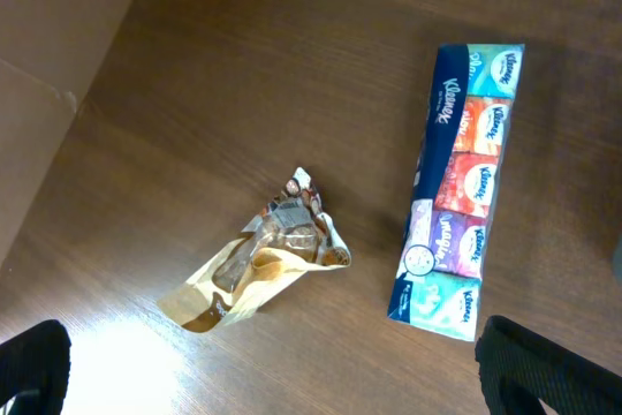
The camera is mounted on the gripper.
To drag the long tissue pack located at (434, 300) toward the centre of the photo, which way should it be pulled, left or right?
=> Left.
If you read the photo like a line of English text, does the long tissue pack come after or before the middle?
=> After.
